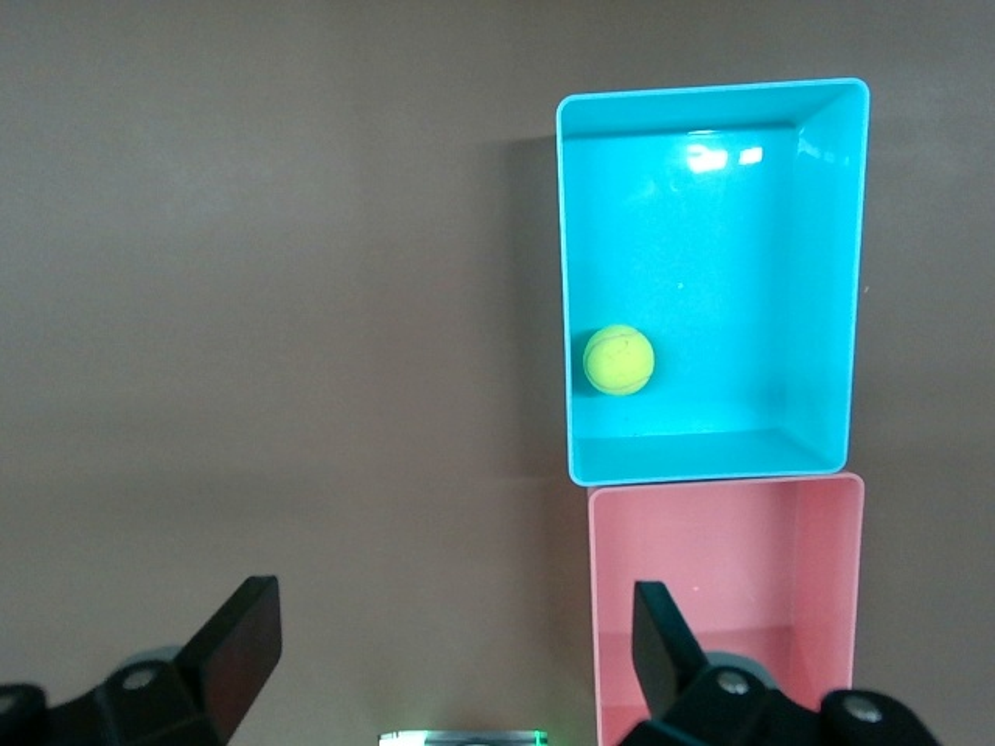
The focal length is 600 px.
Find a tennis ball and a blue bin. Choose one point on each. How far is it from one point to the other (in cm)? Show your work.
Tennis ball: at (619, 359), depth ≈ 54.4 cm
Blue bin: at (731, 235), depth ≈ 57.9 cm
Difference across the image ≈ 16.8 cm
Depth difference = 57.9 − 54.4 = 3.5 cm
Distance = √(difference across the image² + depth difference²) = √(16.8² + 3.5²) = 17.2 cm
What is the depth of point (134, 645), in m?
0.680
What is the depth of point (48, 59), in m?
0.561
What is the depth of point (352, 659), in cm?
67.7
